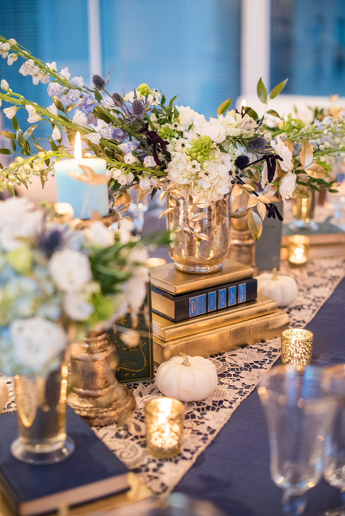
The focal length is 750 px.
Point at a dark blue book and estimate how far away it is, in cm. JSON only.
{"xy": [203, 299], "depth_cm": 130.1}
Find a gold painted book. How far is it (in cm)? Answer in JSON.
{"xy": [222, 338], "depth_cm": 130.2}
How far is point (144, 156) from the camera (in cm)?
126.7
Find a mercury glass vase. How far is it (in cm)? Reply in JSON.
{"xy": [42, 419], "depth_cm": 94.7}
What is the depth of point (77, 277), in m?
0.836
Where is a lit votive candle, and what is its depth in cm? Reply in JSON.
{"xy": [79, 188], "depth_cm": 103.3}
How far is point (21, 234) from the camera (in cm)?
86.5
